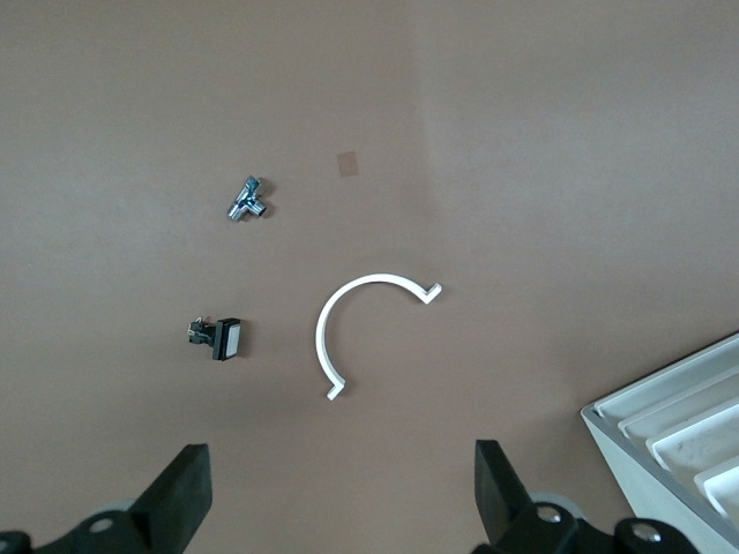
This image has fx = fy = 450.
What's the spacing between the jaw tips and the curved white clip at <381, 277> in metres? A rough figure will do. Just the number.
0.40
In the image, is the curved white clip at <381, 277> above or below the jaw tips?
above
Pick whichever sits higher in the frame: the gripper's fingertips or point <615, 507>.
the gripper's fingertips
